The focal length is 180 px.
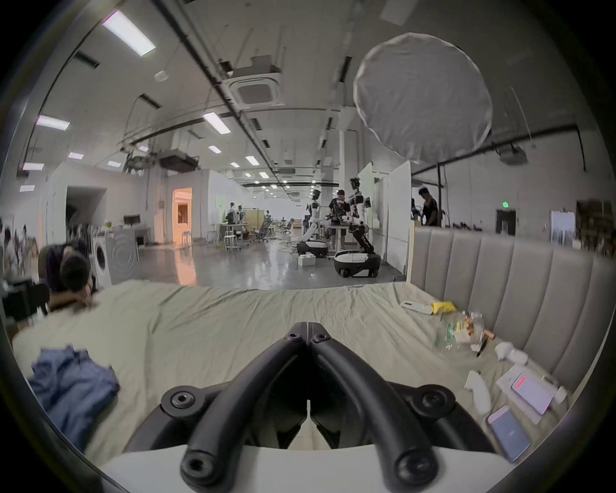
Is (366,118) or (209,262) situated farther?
(209,262)

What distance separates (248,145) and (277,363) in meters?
7.857

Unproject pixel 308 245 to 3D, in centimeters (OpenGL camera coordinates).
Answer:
(1.2, 2.5, -399.7)

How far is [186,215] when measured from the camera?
251.39 inches

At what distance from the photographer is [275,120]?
229.49 inches

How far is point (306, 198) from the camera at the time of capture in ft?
23.149

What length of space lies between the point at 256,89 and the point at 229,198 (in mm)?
5263

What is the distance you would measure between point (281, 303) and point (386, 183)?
335.9 centimetres

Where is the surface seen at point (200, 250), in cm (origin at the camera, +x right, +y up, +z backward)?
(-336.5, -12.4, -505.2)

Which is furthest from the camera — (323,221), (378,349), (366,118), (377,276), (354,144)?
(354,144)

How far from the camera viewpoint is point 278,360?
0.238 feet

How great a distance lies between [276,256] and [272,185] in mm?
3841

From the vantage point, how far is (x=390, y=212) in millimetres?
3145

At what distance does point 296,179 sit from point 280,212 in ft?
5.342

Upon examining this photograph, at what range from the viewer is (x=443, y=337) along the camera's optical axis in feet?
1.465

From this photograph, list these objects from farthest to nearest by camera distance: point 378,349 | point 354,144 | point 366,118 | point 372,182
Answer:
point 354,144, point 372,182, point 366,118, point 378,349

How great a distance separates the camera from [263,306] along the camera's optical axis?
0.780 meters

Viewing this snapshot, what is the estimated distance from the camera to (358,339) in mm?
532

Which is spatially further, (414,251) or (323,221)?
(323,221)

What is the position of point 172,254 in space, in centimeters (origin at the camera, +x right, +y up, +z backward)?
(-405.5, -22.4, -446.6)

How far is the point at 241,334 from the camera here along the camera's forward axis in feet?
1.806

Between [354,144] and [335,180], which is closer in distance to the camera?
[354,144]

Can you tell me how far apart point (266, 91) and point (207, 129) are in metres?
4.427
